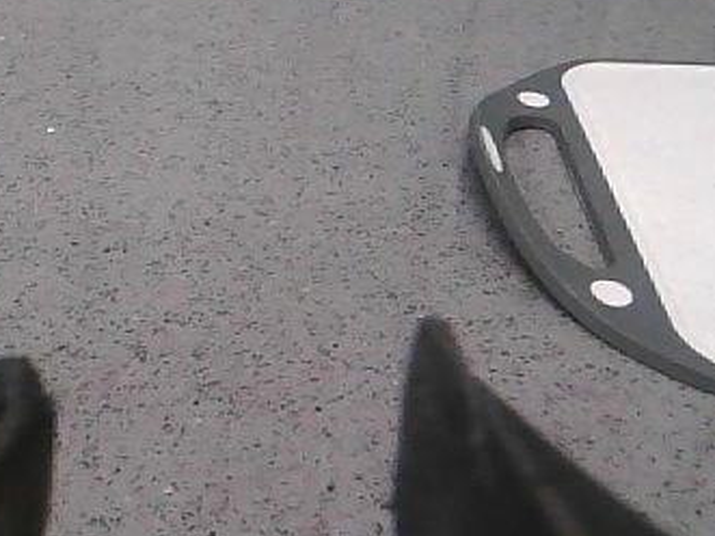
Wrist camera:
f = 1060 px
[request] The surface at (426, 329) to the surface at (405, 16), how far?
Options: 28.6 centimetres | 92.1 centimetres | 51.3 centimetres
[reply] 51.3 centimetres
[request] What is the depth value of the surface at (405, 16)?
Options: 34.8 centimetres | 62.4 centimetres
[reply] 62.4 centimetres
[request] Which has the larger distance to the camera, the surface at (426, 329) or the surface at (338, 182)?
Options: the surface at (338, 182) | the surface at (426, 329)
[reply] the surface at (338, 182)
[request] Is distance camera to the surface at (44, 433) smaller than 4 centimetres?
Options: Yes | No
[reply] No
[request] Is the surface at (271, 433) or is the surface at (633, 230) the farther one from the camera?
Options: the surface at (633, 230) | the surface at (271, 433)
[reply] the surface at (633, 230)
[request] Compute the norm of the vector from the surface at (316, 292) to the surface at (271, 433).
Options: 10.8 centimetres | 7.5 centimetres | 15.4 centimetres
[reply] 7.5 centimetres
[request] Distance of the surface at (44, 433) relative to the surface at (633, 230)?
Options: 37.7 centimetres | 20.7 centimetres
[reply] 37.7 centimetres
